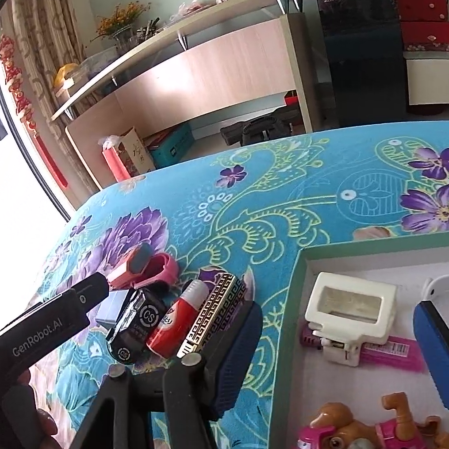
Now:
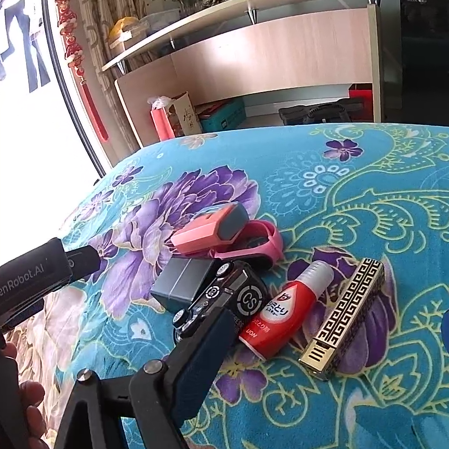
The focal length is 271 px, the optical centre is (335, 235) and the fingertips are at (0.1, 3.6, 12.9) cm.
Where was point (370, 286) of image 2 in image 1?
[224, 295]
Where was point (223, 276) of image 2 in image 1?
[133, 301]
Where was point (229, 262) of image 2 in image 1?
[137, 290]
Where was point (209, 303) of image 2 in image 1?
[124, 321]
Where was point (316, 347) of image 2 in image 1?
[187, 345]
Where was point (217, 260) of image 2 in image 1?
[131, 289]
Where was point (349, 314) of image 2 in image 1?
[207, 319]
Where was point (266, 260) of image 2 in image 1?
[164, 284]
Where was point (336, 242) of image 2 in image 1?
[215, 261]
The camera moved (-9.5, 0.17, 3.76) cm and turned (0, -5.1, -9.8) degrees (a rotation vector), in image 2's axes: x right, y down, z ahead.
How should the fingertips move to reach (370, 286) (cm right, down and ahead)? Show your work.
Same point in image 1: (224, 295)
Lens distortion: too large to triangulate
Depth by eye ~ 15.9 cm
Right of the camera = (x - centre x) * depth / focal length = (370 - 335) * 15.9 / 271 = 2.1 cm
Down from the camera = (y - centre y) * depth / focal length = (286 - 235) * 15.9 / 271 = 3.0 cm
Offset = (right, down, depth) - fingertips = (2.1, 3.0, 15.9) - (0.1, 3.6, 12.9) = (2.0, -0.6, 3.0) cm
Between the fingers? no
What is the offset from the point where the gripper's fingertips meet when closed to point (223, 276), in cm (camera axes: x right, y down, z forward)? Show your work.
Same point in image 1: (133, 301)
Lens distortion: too large to triangulate
Depth by eye ~ 15.8 cm
Right of the camera ~ -7.0 cm
Down from the camera ~ 2.6 cm
Offset = (right, down, depth) - fingertips = (-7.0, 2.6, 15.8) - (0.1, 3.6, 12.9) = (-7.1, -1.0, 2.9) cm
Between the fingers? no
